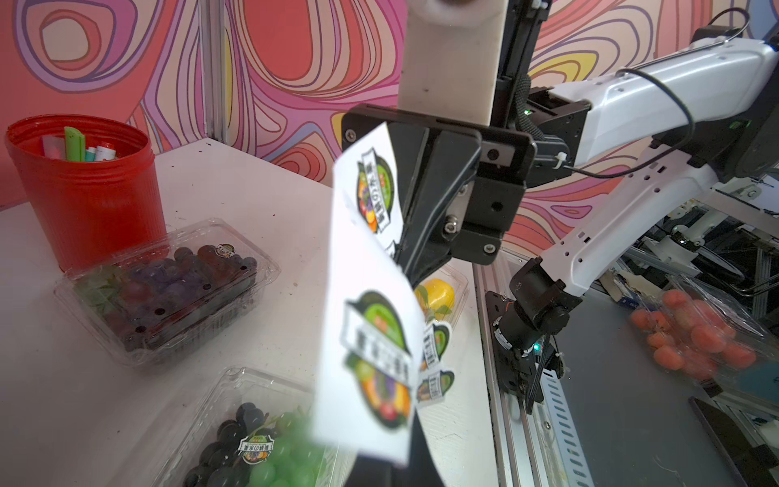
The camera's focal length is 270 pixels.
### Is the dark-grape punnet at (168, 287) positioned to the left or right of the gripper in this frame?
left

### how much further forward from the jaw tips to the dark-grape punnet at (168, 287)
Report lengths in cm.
around 17.2cm

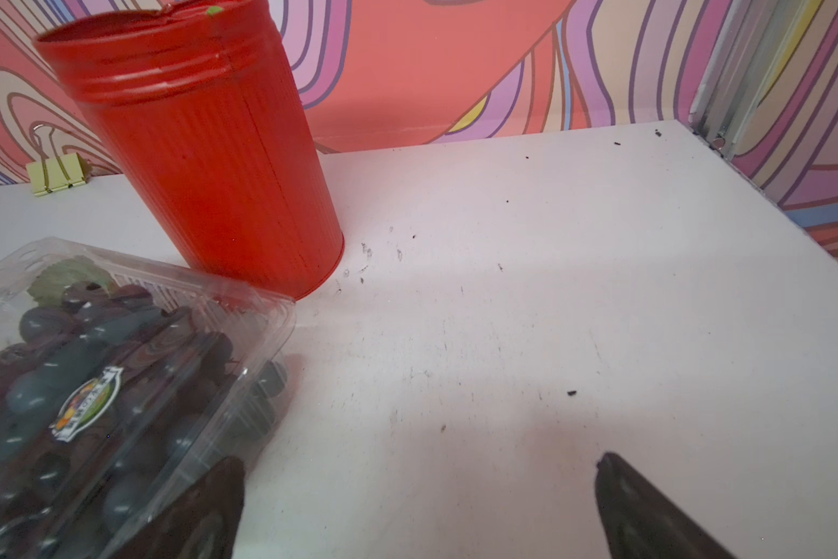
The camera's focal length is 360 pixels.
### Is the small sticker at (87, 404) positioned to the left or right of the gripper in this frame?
left

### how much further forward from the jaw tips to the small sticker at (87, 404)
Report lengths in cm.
around 3.3cm

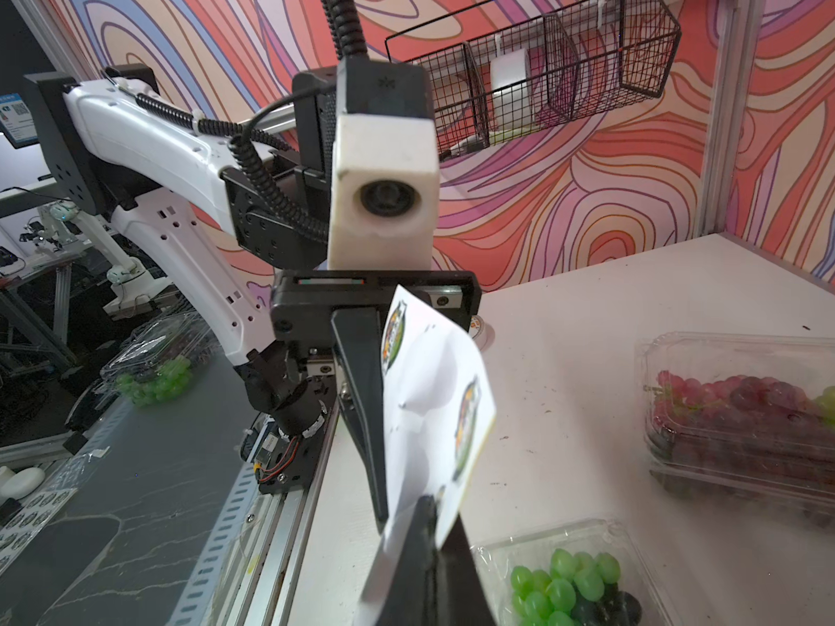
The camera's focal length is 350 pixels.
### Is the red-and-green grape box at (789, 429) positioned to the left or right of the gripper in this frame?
right

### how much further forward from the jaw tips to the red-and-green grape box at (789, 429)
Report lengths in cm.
around 16.2cm

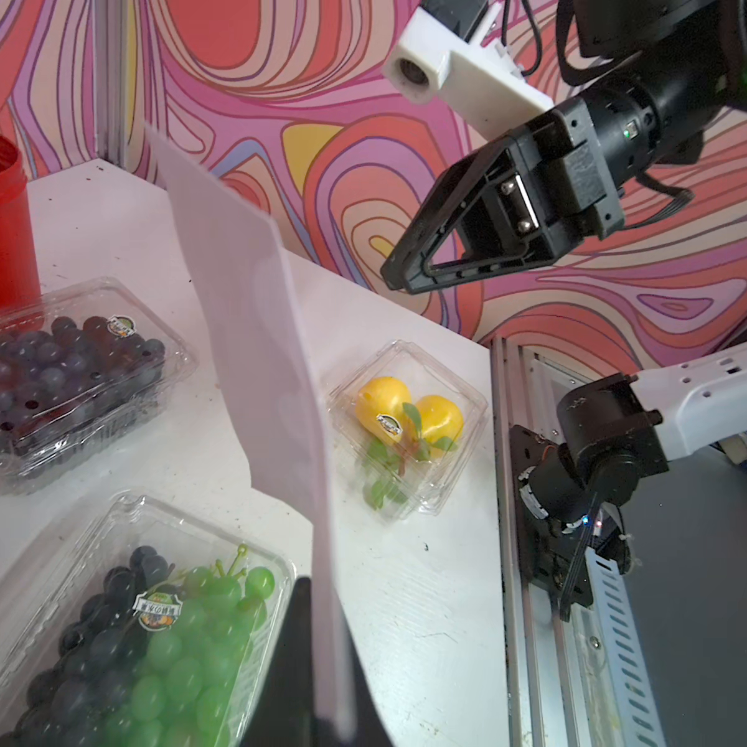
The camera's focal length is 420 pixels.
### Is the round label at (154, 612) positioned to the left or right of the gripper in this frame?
left

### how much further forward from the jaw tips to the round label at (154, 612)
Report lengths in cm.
around 8.5cm

